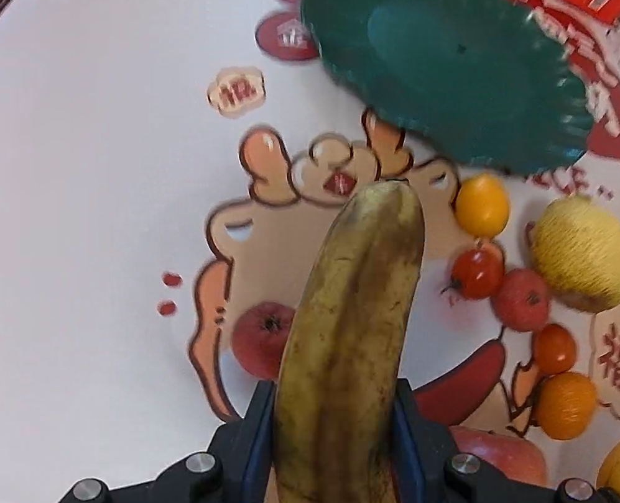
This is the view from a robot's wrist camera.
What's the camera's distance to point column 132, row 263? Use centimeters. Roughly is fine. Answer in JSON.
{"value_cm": 18}

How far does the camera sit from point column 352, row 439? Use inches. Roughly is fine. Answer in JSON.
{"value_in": 3}

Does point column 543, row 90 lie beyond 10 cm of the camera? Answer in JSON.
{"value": true}

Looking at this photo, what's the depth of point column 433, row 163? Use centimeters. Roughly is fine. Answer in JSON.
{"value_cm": 22}

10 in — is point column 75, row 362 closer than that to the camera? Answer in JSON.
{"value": true}

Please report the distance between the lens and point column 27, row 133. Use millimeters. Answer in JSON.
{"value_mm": 196}

